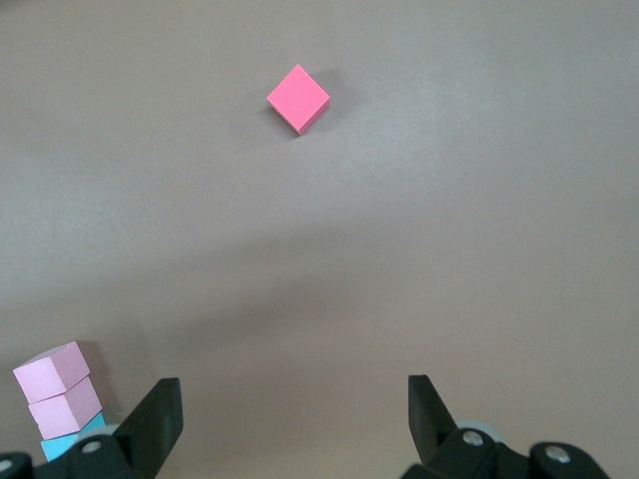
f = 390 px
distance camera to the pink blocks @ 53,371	55.4 cm
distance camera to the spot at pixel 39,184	58.8 cm
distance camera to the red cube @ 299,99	49.5 cm
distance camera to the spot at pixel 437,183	56.6 cm
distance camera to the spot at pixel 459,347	60.5 cm
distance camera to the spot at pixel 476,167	56.0 cm
